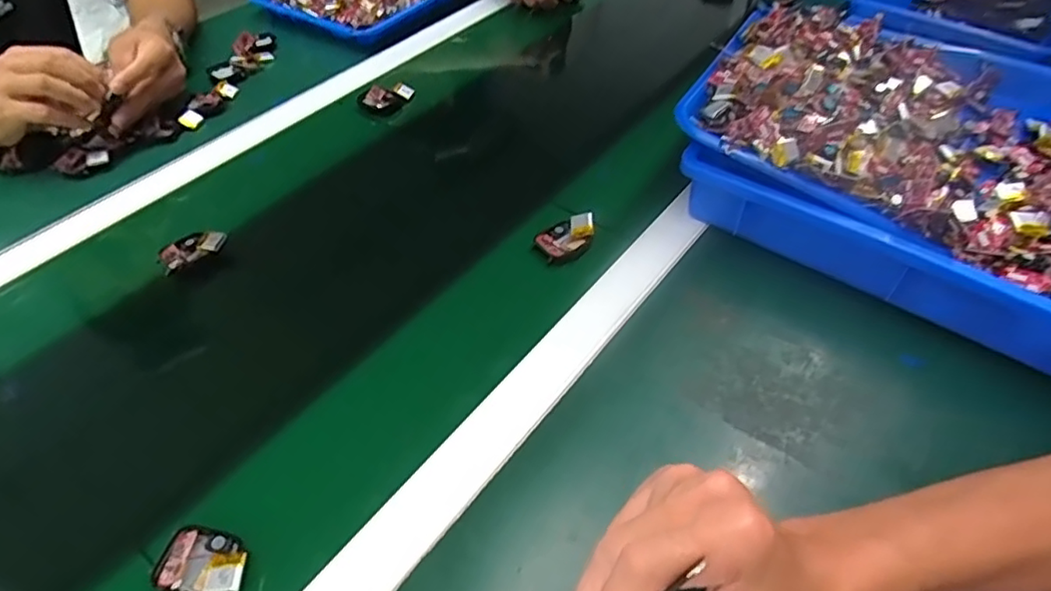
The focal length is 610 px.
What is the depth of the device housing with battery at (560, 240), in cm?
53.6
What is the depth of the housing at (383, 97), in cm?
70.9
